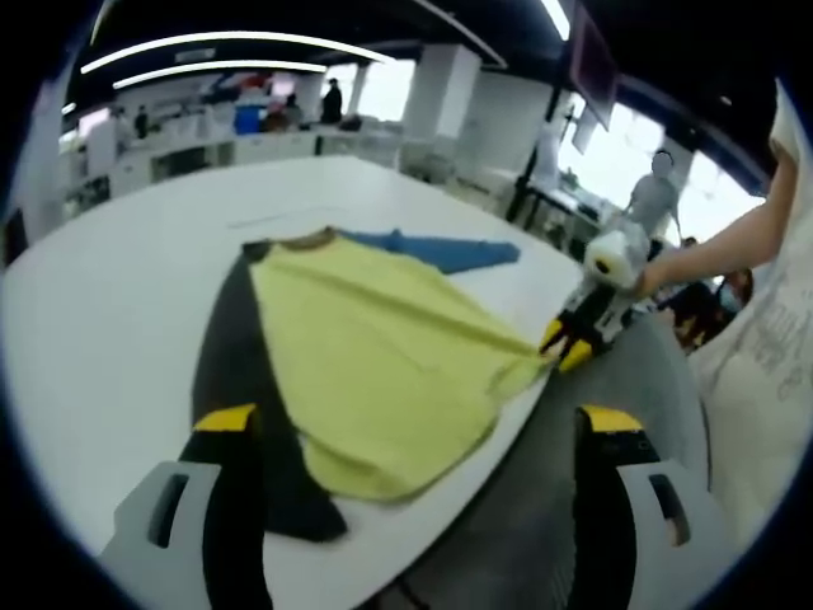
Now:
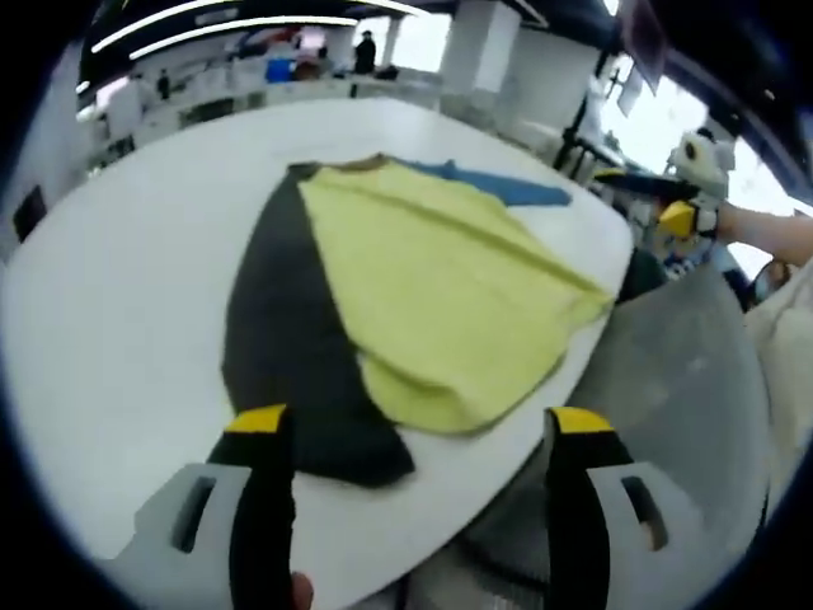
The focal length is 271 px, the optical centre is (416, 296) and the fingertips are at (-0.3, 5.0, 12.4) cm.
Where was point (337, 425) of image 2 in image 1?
[281, 492]
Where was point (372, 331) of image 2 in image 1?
[310, 414]
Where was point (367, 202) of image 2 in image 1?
[312, 283]
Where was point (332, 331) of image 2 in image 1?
[276, 414]
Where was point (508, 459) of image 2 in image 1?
[437, 521]
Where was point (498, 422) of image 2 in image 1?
[425, 491]
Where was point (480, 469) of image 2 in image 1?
[408, 530]
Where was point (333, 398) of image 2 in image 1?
[278, 470]
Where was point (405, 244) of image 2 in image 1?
[343, 328]
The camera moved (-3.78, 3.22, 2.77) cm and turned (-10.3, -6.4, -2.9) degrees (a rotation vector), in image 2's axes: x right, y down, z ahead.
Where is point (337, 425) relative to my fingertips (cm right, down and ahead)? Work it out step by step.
Same point in image 1: (281, 492)
Lens distortion: too large to triangulate
Depth by eye: about 14.0 cm
Right of the camera: about -4.7 cm
Down from the camera: about 7.5 cm
Offset = (right, down, depth) - fingertips = (-4.7, 7.5, 14.0) - (-0.3, 5.0, 12.4) = (-4.4, 2.5, 1.6) cm
Between the fingers? no
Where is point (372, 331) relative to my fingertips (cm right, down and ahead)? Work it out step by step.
Same point in image 1: (310, 414)
Lens distortion: too large to triangulate
Depth by eye: about 19.4 cm
Right of the camera = (x - centre x) * depth / focal length = (372 - 416) * 19.4 / 271 = -3.1 cm
Down from the camera = (y - centre y) * depth / focal length = (331 - 296) * 19.4 / 271 = 2.5 cm
Offset = (right, down, depth) - fingertips = (-3.1, 2.5, 19.4) - (-0.3, 5.0, 12.4) = (-2.8, -2.5, 7.0) cm
Between the fingers? no
